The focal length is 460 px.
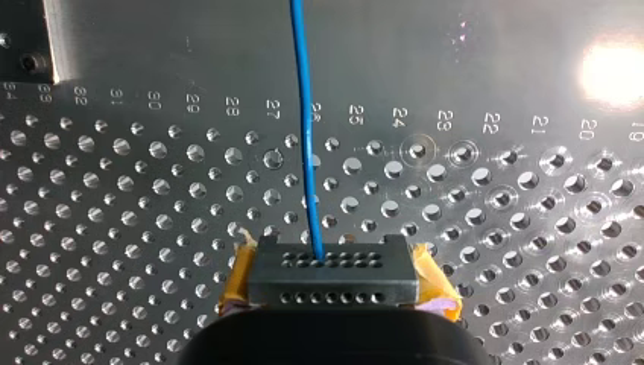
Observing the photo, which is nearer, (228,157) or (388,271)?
(388,271)

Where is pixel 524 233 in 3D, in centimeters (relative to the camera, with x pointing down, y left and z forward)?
(1.8, -9.5, 21.7)

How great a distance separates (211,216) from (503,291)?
0.15m

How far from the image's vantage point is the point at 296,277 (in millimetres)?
105

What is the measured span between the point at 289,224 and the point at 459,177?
0.09m

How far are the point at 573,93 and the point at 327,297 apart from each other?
15.3cm

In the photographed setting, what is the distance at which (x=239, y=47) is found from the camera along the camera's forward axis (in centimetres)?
21.1

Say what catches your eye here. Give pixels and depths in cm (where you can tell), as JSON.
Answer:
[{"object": "cable", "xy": [304, 114]}, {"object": "bench", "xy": [532, 251], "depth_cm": 22.0}]

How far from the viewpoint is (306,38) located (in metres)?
0.20

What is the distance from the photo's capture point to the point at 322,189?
22.7cm

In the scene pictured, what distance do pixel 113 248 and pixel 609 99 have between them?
0.26m

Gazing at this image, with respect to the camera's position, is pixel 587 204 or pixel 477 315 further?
pixel 477 315

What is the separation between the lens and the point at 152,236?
0.25 metres

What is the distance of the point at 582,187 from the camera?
0.677 ft

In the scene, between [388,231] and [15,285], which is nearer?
[388,231]

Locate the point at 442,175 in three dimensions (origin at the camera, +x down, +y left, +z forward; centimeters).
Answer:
(-0.9, -5.6, 21.5)

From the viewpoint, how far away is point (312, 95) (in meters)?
0.21

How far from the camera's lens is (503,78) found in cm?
19.7
